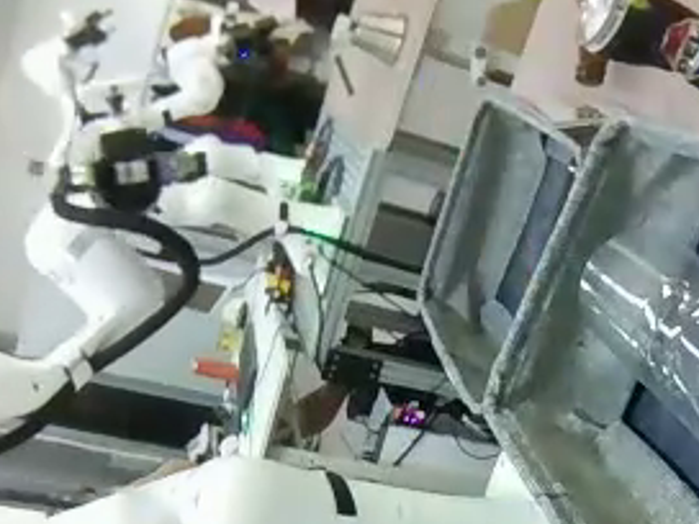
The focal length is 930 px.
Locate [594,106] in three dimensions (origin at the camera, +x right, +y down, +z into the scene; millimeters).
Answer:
(215, -143, 812)

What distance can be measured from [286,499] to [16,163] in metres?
4.758

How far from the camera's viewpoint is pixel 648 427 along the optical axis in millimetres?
589

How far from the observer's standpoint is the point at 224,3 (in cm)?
485.4

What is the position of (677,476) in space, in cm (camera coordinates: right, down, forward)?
(19.9, 12.8, 53.2)

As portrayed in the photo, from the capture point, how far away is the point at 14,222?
5317mm

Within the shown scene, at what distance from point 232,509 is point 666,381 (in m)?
0.493

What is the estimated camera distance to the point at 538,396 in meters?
0.630

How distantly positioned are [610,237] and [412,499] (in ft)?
1.595

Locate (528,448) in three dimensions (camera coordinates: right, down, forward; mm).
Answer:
(110, 114, 560)

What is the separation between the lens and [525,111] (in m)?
0.770

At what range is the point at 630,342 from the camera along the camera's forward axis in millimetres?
604

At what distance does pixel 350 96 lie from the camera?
7.897 ft

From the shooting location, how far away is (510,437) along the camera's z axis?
22.43 inches

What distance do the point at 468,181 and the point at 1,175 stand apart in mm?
4856

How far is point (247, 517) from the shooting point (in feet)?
2.992
